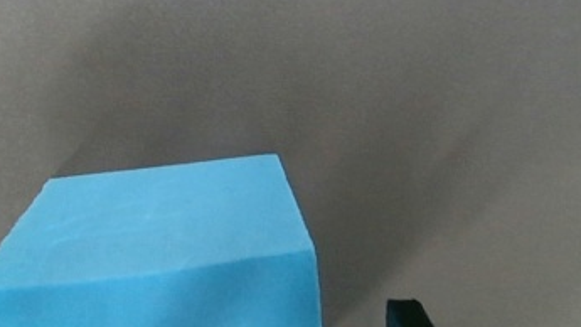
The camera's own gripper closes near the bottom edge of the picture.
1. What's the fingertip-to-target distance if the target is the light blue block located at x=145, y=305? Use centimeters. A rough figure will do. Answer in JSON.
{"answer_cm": 6}
